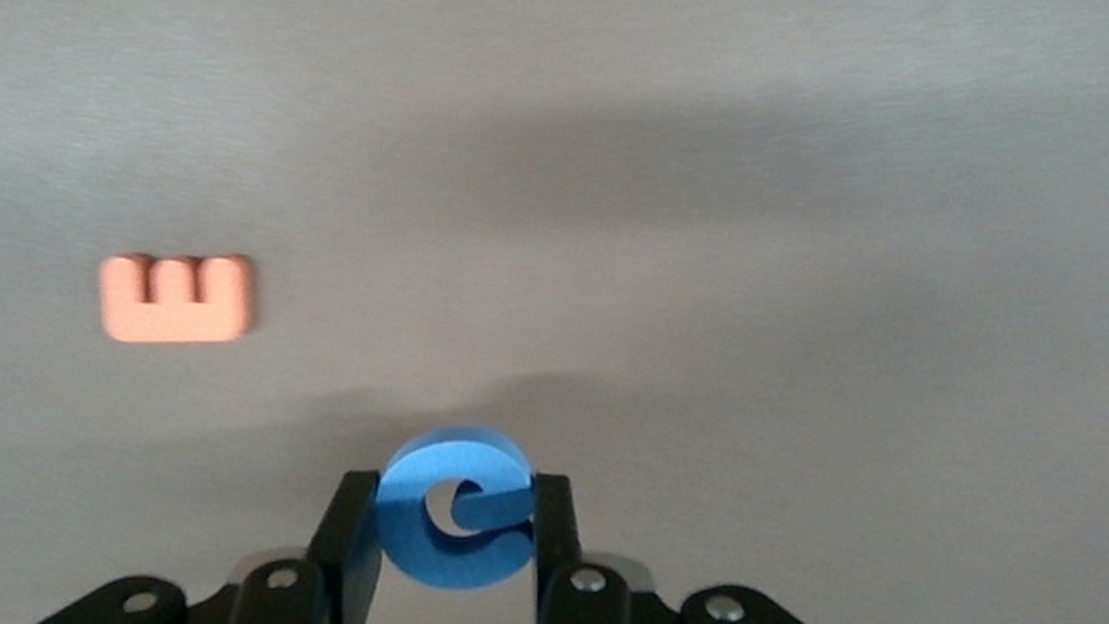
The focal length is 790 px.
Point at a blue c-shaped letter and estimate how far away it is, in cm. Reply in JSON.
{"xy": [481, 459], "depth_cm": 14.7}
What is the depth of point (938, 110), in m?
0.196
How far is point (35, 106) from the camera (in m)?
0.183
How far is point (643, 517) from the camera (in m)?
0.207
